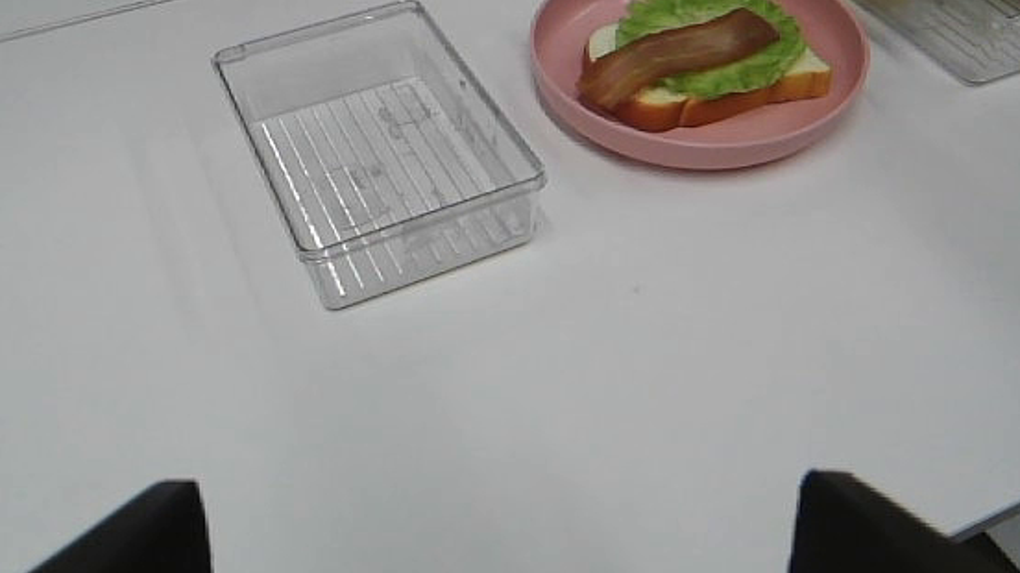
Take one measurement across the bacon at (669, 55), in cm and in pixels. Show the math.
Physical size ~ 12.3 cm
Edge pixels: (581, 91), (763, 19)
Size in the image = sqrt((763 - 581)**2 + (91 - 19)**2) = 196 px
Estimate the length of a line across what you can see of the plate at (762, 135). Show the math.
Physical size ~ 20.4 cm
Edge pixels: (533, 60), (867, 60)
Size in the image = 867 - 533 = 334 px
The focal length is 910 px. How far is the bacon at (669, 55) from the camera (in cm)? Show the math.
Depth = focal length * physical size / size in the image = 910 * 12.3 / 196 = 57.1 cm
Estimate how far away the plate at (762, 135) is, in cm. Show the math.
Depth = focal length * physical size / size in the image = 910 * 20.4 / 334 = 55.6 cm
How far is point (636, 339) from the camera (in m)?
0.458
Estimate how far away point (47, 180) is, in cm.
54.9
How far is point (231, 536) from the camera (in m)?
0.393
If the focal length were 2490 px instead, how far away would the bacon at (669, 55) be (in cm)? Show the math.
Depth = focal length * physical size / size in the image = 2490 * 12.3 / 196 = 156.3 cm
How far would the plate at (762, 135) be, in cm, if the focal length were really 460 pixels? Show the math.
Depth = focal length * physical size / size in the image = 460 * 20.4 / 334 = 28.1 cm
